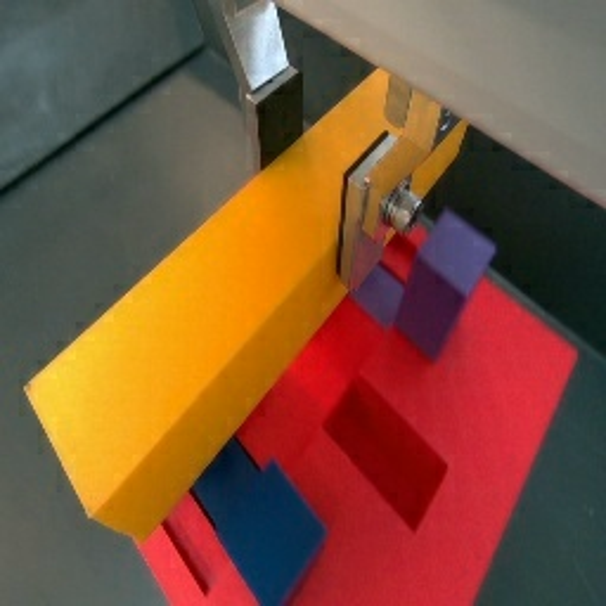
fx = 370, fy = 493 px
In camera coordinates, point (254,389) has a depth of 12.5 centimeters.
In camera coordinates, point (192,228) has a depth of 33.9 centimeters.
In camera coordinates, point (86,39) has a depth of 38.6 centimeters.
In camera coordinates, point (145,282) has a depth of 11.4 centimeters.
In camera coordinates, point (221,488) has a depth of 20.2 centimeters.
In camera coordinates, point (581,370) has a depth of 27.8 centimeters.
